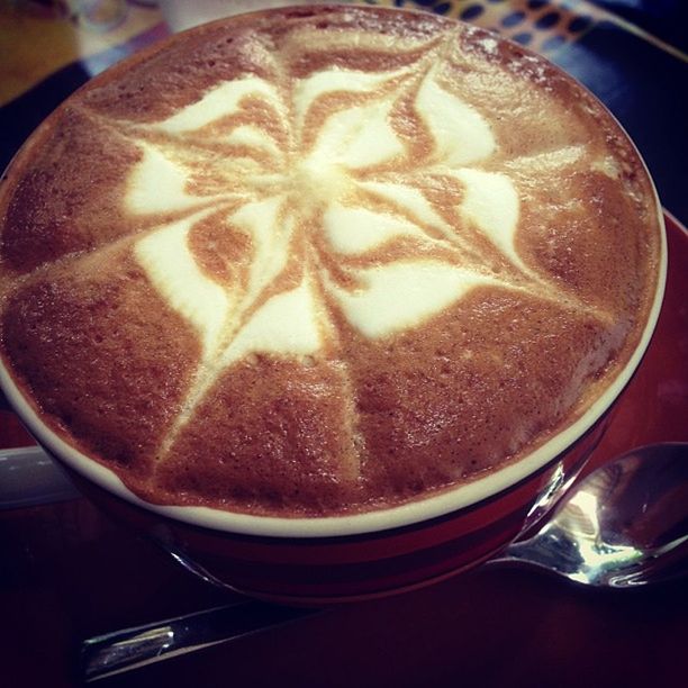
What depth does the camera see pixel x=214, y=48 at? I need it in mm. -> approx. 247 mm
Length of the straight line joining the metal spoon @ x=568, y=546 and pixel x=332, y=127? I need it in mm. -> approx. 97 mm
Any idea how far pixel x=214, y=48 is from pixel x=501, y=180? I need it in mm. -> approx. 71 mm
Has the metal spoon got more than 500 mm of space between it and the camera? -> nope
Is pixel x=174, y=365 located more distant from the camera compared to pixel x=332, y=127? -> nope
